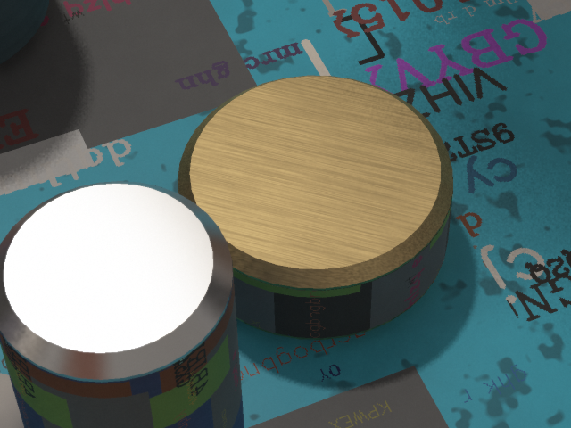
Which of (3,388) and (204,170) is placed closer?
(3,388)

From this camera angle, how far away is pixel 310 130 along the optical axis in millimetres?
492

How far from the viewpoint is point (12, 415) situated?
0.428 meters

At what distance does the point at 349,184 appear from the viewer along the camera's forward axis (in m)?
0.479

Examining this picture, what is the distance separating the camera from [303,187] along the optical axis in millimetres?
478

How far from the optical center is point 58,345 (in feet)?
1.070

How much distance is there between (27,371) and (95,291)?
2.2cm

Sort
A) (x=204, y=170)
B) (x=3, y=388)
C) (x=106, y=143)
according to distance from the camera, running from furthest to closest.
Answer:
1. (x=106, y=143)
2. (x=204, y=170)
3. (x=3, y=388)

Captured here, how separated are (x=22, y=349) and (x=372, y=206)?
168mm

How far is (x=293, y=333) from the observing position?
479 millimetres

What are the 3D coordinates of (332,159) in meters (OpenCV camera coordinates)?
(0.014, -0.017, 0.485)

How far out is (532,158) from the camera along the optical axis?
0.530m

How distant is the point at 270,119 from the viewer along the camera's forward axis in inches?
19.52

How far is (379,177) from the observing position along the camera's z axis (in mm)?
480

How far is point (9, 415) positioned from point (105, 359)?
0.367 feet

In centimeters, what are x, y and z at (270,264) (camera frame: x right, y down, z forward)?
(-0.4, 1.5, 46.1)

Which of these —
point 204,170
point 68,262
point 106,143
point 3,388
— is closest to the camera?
point 68,262

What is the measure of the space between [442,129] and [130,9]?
125 mm

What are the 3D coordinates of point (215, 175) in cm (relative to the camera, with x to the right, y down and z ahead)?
(-2.1, -1.2, 48.2)

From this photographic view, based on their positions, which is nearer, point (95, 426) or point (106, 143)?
point (95, 426)

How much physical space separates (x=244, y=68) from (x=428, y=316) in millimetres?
122

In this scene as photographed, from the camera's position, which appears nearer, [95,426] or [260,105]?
[95,426]
